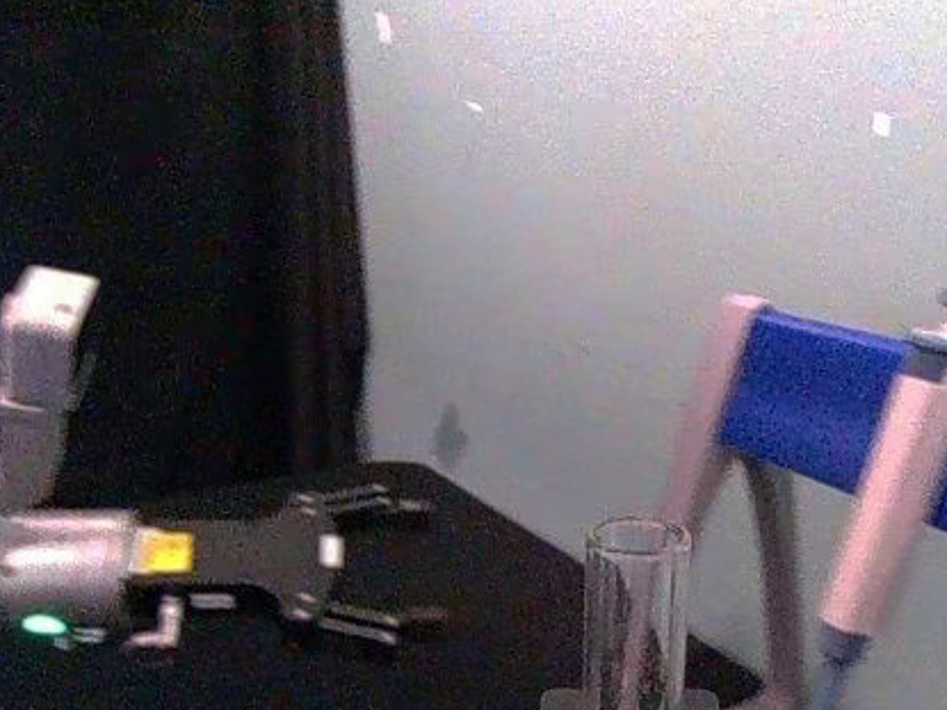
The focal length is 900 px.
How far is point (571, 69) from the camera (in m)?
0.698
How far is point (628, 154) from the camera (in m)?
0.660
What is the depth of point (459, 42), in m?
0.818
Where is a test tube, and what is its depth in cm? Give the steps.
Pixel: (635, 567)
Edges: (584, 706), (680, 709)
Apparent size = √((680 − 584)² + (709 − 706)²) = 96 px
True size ≈ 1.5 cm
Distance from the camera = focal length × true size ÷ apparent size = 900 × 1.5 ÷ 96 = 14.1 cm
